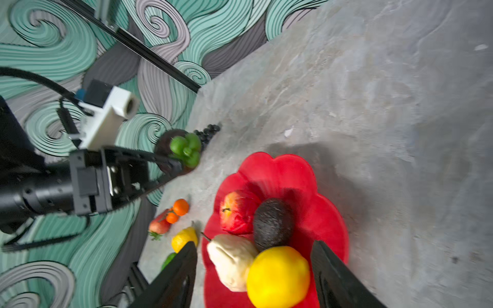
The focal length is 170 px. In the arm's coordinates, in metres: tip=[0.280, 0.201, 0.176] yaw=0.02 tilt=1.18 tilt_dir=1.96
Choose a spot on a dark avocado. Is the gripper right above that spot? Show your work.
Dark avocado: pixel (273, 217)
Where the gripper would land: (349, 259)
Offset right in the picture ≈ -0.067 m
Offset up in the picture ≈ 0.046 m
Picture right, in the arm's axes = (cos(yaw), sin(yaw)) = (cos(0.02), sin(0.02)) = (1.000, 0.020)
Picture up, in the arm's axes = (-sin(yaw), cos(yaw)) = (-0.020, 1.000)
Move = offset right * picture right + offset up * picture up = -0.067 * (1.000, 0.020) + 0.046 * (-0.020, 1.000) = (-0.068, 0.045) m
Goal = tip + move = (0.280, 0.201) + (-0.068, 0.045) = (0.212, 0.246) m
Length of the move = sqrt((-0.068)^2 + 0.045^2) = 0.082 m
Lined up (within 0.02 m)? 0.082 >= 0.02, so no
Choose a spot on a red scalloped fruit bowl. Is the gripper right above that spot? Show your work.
Red scalloped fruit bowl: pixel (281, 177)
Where the gripper would land: (349, 259)
Offset right in the picture ≈ -0.065 m
Offset up in the picture ≈ 0.109 m
Picture right, in the arm's axes = (cos(yaw), sin(yaw)) = (cos(0.02), sin(0.02)) = (1.000, 0.020)
Picture up, in the arm's axes = (-sin(yaw), cos(yaw)) = (-0.020, 1.000)
Move = offset right * picture right + offset up * picture up = -0.065 * (1.000, 0.020) + 0.109 * (-0.020, 1.000) = (-0.067, 0.108) m
Goal = tip + move = (0.280, 0.201) + (-0.067, 0.108) = (0.213, 0.309) m
Length of the move = sqrt((-0.067)^2 + 0.108^2) = 0.127 m
Lined up (within 0.02 m)? 0.127 >= 0.02, so no
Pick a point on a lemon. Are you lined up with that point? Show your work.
Lemon: pixel (278, 280)
Where the gripper would land: (349, 259)
Offset right in the picture ≈ -0.063 m
Offset up in the picture ≈ -0.019 m
Picture right, in the arm's axes = (cos(yaw), sin(yaw)) = (cos(0.02), sin(0.02)) = (1.000, 0.020)
Picture up, in the arm's axes = (-sin(yaw), cos(yaw)) = (-0.020, 1.000)
Move = offset right * picture right + offset up * picture up = -0.063 * (1.000, 0.020) + (-0.019) * (-0.020, 1.000) = (-0.063, -0.020) m
Goal = tip + move = (0.280, 0.201) + (-0.063, -0.020) = (0.217, 0.181) m
Length of the move = sqrt((-0.063)^2 + (-0.020)^2) = 0.066 m
Lined up (within 0.02 m)? 0.066 >= 0.02, so no
